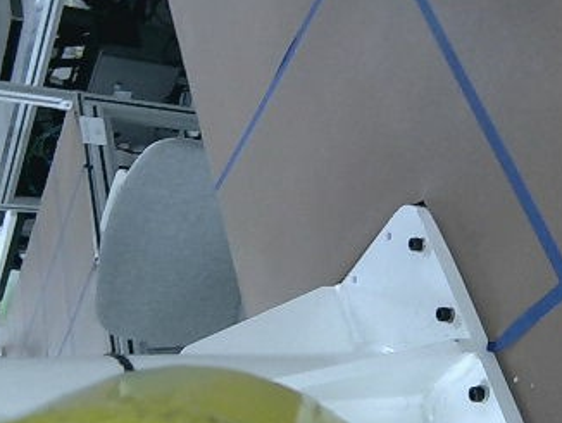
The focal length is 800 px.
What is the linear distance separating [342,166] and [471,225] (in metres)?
0.186

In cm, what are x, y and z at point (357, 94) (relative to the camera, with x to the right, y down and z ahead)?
(6.7, -10.2, 68.9)

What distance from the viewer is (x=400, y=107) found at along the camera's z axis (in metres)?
0.630

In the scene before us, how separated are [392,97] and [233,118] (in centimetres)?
31.5

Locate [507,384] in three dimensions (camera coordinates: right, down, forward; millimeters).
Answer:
(146, 111, 500)

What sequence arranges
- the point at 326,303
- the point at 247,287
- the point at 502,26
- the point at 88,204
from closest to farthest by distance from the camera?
the point at 502,26
the point at 326,303
the point at 247,287
the point at 88,204

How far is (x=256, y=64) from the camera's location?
0.878 metres

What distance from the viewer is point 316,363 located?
525mm

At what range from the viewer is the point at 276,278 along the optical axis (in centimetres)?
80.2

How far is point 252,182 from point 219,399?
750 mm

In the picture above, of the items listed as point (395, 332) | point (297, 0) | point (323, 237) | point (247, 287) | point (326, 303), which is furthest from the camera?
point (247, 287)

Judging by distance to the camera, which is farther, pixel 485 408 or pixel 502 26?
pixel 502 26

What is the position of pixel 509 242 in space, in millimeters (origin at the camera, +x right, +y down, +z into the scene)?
(149, 20, 508)

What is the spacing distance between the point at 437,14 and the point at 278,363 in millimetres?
285

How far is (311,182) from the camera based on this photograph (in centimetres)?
75.0

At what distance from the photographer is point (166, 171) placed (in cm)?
117.9

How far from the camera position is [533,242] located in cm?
49.0

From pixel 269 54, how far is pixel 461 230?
37.4cm

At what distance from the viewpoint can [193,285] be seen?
1.363 meters

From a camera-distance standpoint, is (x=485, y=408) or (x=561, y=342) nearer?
(x=561, y=342)

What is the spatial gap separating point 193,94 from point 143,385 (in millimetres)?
944

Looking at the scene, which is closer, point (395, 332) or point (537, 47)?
point (537, 47)

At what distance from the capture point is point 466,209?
54.9cm
